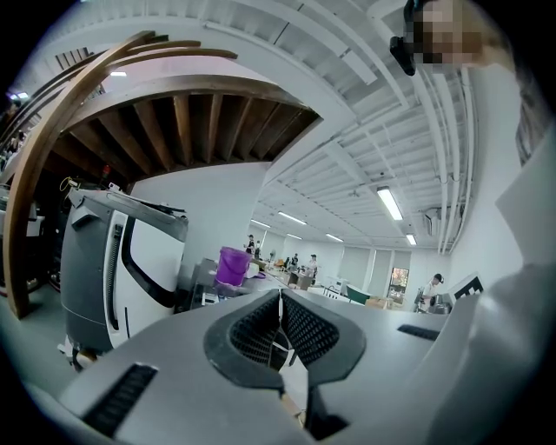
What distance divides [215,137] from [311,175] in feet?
5.840

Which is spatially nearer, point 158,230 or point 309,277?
point 158,230

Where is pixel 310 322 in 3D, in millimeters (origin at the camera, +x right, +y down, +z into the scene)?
(20, 59, 67)

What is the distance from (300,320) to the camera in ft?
0.250

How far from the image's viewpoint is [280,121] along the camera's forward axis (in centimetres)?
124.9

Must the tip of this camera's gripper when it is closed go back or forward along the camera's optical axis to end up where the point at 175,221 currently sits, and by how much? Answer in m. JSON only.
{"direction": "forward", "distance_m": 0.486}

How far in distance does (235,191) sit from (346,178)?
191.0cm

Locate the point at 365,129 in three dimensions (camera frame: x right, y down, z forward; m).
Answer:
(0.845, -0.905, 0.955)

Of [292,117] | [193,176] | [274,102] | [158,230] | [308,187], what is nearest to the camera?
[158,230]

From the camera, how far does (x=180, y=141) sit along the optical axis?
1.007m

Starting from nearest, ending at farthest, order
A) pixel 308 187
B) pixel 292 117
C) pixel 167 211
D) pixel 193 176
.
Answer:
pixel 167 211
pixel 292 117
pixel 193 176
pixel 308 187

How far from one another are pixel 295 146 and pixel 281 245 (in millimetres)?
4587

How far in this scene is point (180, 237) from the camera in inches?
23.46

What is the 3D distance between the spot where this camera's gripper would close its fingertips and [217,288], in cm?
52.1

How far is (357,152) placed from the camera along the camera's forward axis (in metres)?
1.539

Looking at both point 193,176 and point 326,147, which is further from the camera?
point 193,176

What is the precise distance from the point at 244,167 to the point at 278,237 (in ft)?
13.240

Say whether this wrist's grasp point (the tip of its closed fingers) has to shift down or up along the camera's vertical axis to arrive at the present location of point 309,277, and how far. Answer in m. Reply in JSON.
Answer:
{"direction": "down", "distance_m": 1.786}

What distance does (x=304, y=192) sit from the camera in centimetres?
314.1

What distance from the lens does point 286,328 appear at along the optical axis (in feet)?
0.301

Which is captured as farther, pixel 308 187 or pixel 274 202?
pixel 274 202

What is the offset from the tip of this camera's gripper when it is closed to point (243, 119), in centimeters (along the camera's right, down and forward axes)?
(-33.3, -107.5, 94.9)

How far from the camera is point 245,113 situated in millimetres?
966

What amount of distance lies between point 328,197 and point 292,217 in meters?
1.900

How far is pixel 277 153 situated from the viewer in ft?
6.645

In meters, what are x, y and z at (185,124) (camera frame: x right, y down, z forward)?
(-0.839, -0.912, 0.881)

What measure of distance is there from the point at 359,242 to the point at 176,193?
5904 mm
